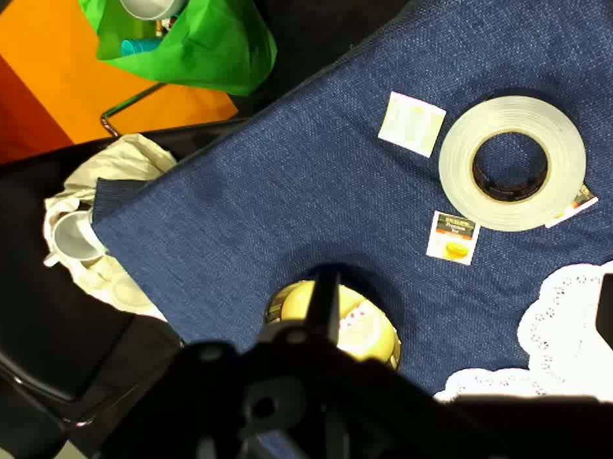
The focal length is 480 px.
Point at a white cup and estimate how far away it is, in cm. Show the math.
Pixel: (79, 237)
Endpoints: (68, 213), (75, 259)
Size in the image = √((75 − 68)² + (259 − 213)²) = 47 px
True size ≈ 8.3 cm
Distance from the camera = focal length × true size / size in the image = 480 × 8.3 / 47 = 84.8 cm
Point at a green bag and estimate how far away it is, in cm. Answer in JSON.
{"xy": [230, 59], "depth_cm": 116.3}
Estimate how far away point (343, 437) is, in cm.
9.8
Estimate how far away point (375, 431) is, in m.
0.083
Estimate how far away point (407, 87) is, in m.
0.522
